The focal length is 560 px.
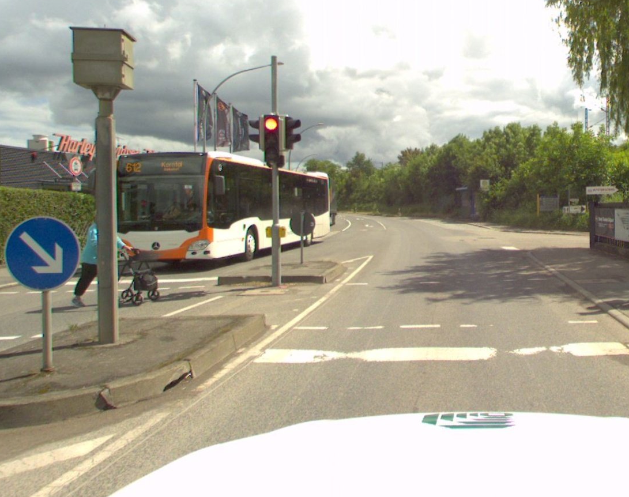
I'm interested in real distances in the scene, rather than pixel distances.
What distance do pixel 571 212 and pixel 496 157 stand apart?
14.1m

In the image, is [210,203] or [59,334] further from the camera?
[210,203]

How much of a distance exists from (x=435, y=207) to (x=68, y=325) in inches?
2384

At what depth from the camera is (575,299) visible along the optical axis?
787cm

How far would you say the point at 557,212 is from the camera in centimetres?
3151

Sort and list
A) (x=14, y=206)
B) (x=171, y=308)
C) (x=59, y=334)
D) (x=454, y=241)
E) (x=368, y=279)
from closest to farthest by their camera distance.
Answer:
(x=59, y=334), (x=171, y=308), (x=368, y=279), (x=14, y=206), (x=454, y=241)

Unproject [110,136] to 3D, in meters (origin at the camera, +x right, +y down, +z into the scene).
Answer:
(-1.89, -1.12, 6.19)

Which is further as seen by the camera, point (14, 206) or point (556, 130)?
point (556, 130)

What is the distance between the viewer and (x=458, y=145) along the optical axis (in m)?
60.4

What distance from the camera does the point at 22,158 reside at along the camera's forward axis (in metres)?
30.4

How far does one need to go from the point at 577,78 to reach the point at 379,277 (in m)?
8.19

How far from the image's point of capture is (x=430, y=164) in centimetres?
6216

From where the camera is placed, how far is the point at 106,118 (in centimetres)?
621

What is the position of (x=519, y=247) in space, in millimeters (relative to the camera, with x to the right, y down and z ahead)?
(7044, 17, 18149)

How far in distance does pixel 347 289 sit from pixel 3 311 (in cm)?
525

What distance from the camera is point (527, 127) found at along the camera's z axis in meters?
47.2

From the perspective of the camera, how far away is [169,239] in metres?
14.8

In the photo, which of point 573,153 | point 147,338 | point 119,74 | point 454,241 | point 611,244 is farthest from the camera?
point 573,153

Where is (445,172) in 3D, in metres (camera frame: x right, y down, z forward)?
(14.62, -8.21, 59.69)

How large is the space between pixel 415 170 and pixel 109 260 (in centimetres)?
7146

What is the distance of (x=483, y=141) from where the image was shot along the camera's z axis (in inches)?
2077

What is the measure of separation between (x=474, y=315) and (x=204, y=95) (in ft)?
88.3

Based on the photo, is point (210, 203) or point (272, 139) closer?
point (272, 139)
